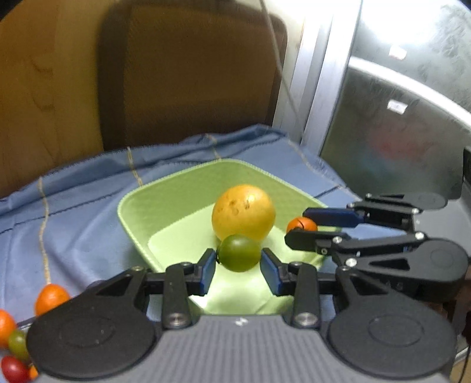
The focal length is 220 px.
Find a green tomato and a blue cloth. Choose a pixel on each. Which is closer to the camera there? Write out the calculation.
Green tomato: at (239, 252), depth ≈ 13.7 cm
Blue cloth: at (73, 224), depth ≈ 21.0 cm
Comparison: 13.7 < 21.0
Closer: green tomato
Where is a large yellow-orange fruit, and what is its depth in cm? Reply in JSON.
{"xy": [244, 213], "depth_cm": 20.3}
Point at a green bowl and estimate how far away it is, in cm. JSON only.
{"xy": [164, 188], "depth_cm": 22.6}
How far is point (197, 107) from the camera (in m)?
0.368
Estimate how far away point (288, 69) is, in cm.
46.4
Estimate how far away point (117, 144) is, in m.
0.313
